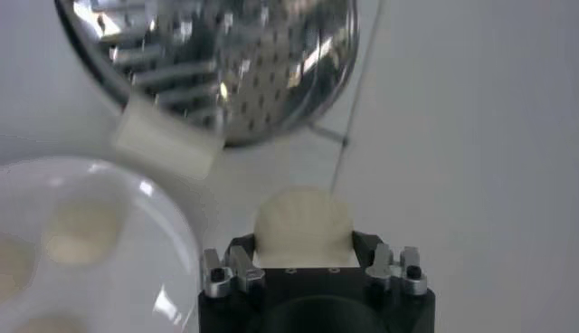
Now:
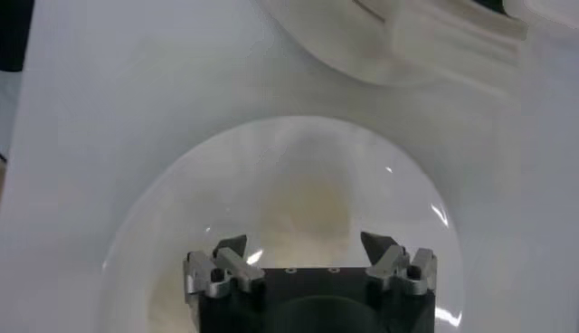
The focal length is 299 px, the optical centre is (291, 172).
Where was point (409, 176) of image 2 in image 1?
[170, 212]
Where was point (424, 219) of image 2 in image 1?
[177, 242]
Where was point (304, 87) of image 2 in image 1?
[111, 140]
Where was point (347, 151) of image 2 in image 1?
[127, 188]
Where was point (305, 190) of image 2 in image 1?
[90, 209]
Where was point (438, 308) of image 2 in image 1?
[174, 305]
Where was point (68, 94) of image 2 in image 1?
out of view
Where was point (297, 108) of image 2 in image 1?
[101, 153]
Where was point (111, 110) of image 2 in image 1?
out of view
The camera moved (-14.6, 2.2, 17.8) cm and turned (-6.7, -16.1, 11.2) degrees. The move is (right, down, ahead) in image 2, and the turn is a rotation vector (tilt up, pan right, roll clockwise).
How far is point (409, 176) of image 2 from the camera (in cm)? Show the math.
Match in image 1: (170, 212)
Lens distortion: small
Corrected for the turn = (170, 212) rotated by (6.7, 16.1, -11.2) degrees = (266, 188)
Disparity in x = 266 - 409 = -143 px
Pixels from centre = 266 - 291 = -25 px
Depth = (focal length · move right - pixels from centre · move ahead) / disparity = (299 · (-14.6) - (-25) · 17.8) / (-143) = (-4365.4 - (-445)) / (-143) = -3920.4 / (-143) = 27.4 cm
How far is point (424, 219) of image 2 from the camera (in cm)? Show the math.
Match in image 1: (177, 242)
Lens distortion: small
Corrected for the turn = (177, 242) rotated by (6.7, 16.1, -11.2) degrees = (278, 214)
Disparity in x = 278 - 424 = -146 px
Pixels from centre = 278 - 291 = -13 px
Depth = (focal length · move right - pixels from centre · move ahead) / disparity = (299 · (-14.6) - (-13) · 17.8) / (-146) = (-4365.4 - (-231.4)) / (-146) = -4134 / (-146) = 28.3 cm
